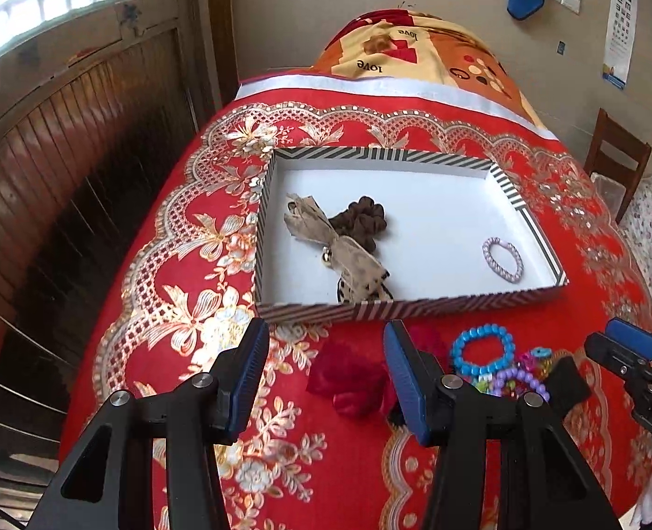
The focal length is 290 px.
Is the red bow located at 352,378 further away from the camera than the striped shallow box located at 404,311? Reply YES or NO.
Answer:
NO
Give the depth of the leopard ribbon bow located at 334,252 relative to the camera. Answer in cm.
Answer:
25.9 cm
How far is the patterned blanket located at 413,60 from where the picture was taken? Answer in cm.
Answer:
47.4 cm
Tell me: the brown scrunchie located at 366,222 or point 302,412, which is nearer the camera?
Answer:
Point 302,412
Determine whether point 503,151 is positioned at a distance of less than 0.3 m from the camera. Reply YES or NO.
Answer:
NO
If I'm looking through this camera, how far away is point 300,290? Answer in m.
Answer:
0.265 m
